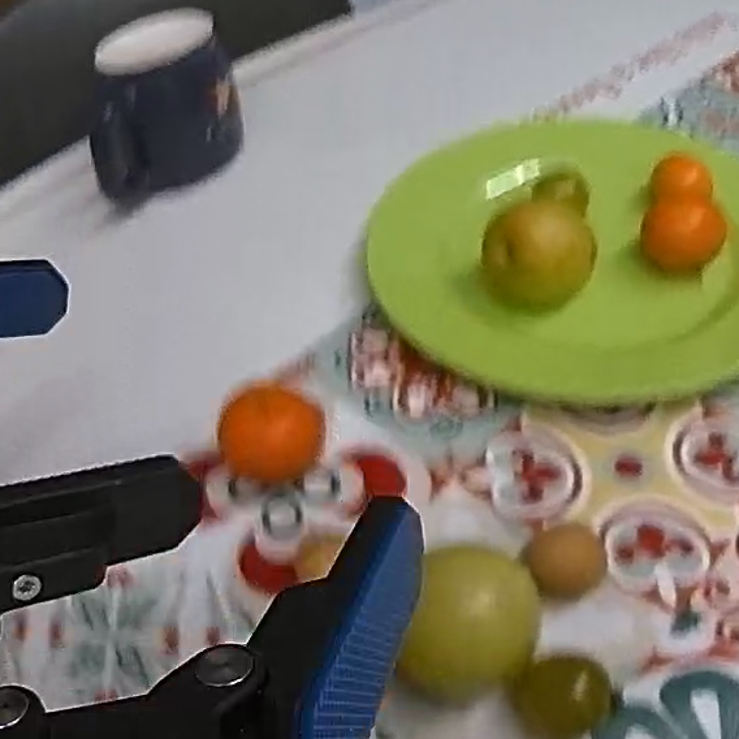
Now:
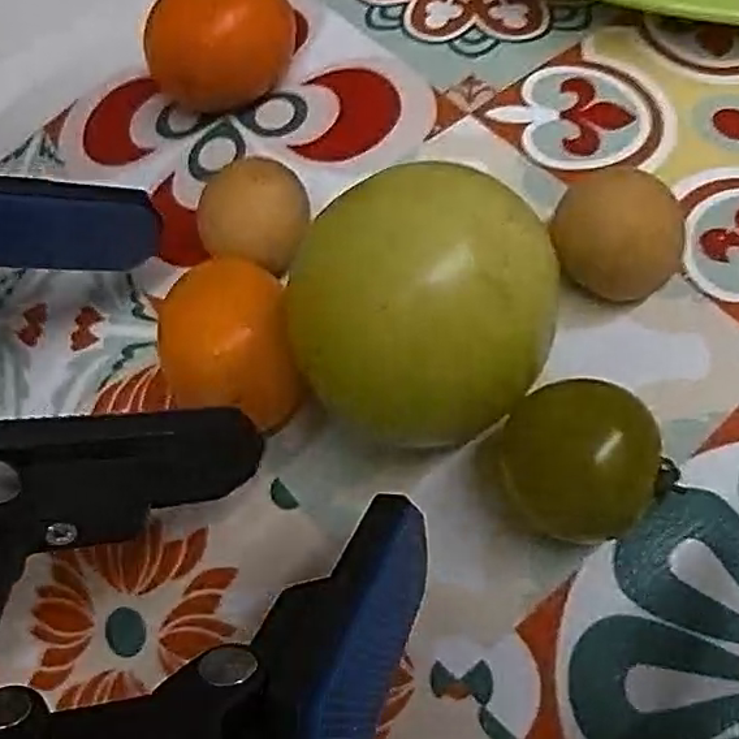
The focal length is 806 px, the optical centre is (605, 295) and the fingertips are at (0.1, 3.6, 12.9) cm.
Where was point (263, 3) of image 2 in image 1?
[302, 414]
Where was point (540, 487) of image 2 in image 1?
[544, 710]
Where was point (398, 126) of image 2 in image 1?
[407, 492]
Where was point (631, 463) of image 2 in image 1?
[595, 691]
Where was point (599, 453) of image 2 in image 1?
[576, 687]
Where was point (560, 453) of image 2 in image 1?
[553, 690]
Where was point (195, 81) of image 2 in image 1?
[260, 466]
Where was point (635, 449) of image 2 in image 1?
[596, 683]
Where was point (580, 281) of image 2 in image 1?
[548, 589]
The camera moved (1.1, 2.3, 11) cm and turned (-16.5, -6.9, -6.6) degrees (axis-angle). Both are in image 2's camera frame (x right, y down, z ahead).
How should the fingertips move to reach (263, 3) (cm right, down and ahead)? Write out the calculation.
Match in image 1: (302, 414)
Lens distortion: too large to triangulate
Estimated depth ≈ 18.2 cm
Right of the camera ≈ -8.7 cm
Down from the camera ≈ -7.4 cm
Offset = (right, down, depth) - fingertips = (-8.7, -7.4, 18.2) - (0.1, 3.6, 12.9) = (-8.8, -11.0, 5.3) cm
Would closing now pinch that exact spot? no
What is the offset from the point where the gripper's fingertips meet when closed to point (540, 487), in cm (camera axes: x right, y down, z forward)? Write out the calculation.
Match in image 1: (544, 710)
Lens distortion: too large to triangulate
Estimated depth ≈ 12.9 cm
Right of the camera = (x - centre x) × depth / focal length = (540 - 605) × 12.9 / 806 = -1.0 cm
Down from the camera = (y - centre y) × depth / focal length = (487 - 295) × 12.9 / 806 = 3.1 cm
Offset = (right, down, depth) - fingertips = (-1.0, 3.1, 12.9) - (0.1, 3.6, 12.9) = (-1.1, -0.5, 0.0) cm
Would closing now pinch that exact spot? yes
